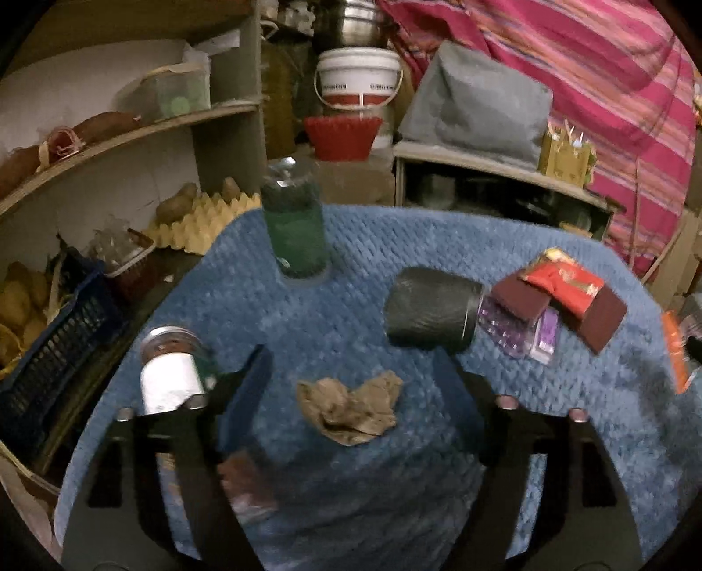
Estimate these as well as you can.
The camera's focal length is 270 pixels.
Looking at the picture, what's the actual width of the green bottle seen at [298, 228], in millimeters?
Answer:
52
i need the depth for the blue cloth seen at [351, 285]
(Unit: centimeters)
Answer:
28.5
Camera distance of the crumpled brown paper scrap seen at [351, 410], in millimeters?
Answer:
149
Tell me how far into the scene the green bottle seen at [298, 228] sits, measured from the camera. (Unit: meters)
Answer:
0.232
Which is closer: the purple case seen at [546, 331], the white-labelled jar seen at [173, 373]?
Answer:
white-labelled jar
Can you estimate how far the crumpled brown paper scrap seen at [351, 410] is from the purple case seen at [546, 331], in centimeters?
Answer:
20.1
